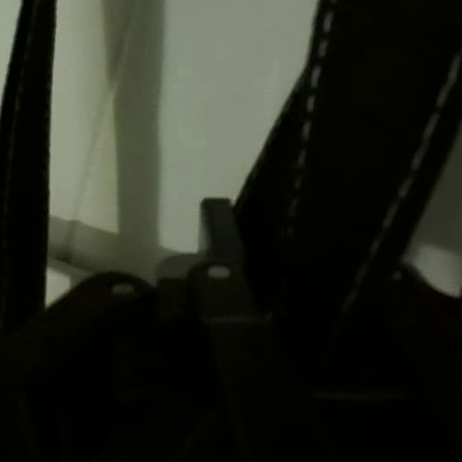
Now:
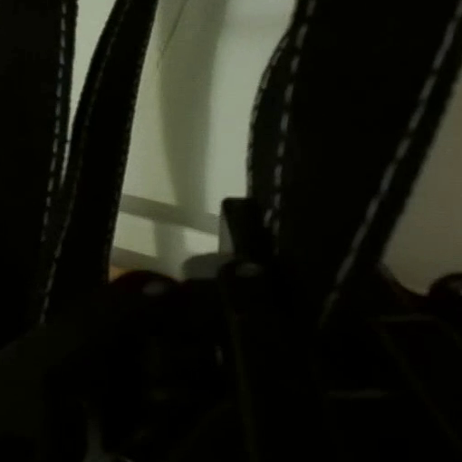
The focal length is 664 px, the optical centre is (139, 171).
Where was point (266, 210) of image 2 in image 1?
on the gripper
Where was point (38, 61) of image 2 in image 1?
moved
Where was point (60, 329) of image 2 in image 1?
on the gripper
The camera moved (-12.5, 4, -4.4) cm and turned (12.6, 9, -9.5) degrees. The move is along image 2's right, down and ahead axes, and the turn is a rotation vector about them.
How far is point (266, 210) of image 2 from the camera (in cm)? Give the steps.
In image 1: it moves with the camera, so can't triangulate
Depth ≈ 13.1 cm
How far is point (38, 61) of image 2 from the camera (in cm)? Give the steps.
In image 1: it moved, so can't triangulate
Depth ≈ 15.9 cm
